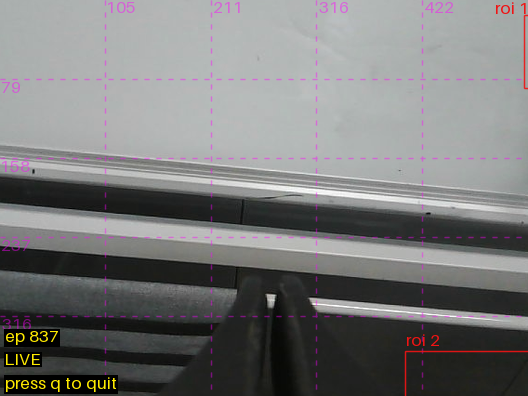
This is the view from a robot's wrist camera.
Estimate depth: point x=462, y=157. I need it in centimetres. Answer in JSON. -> {"value_cm": 24.7}
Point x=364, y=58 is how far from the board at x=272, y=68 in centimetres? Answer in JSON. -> {"value_cm": 4.4}
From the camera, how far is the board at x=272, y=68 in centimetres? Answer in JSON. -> {"value_cm": 21.8}
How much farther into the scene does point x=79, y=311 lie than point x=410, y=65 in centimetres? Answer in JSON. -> {"value_cm": 11.8}
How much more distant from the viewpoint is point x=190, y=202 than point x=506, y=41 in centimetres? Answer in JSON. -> {"value_cm": 7.1}
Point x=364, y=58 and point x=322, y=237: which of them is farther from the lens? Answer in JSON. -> {"value": "point x=322, y=237"}
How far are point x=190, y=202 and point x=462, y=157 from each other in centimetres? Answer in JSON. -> {"value_cm": 15.7}
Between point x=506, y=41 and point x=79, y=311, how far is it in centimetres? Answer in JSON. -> {"value_cm": 31.1}
